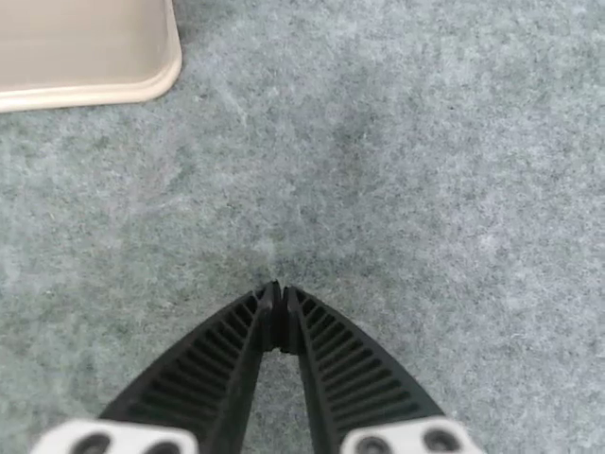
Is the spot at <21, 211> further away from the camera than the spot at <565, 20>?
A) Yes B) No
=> B) No
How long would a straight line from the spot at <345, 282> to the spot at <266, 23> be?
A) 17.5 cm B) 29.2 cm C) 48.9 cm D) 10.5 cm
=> D) 10.5 cm
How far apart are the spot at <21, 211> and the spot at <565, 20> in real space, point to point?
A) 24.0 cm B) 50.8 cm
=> A) 24.0 cm
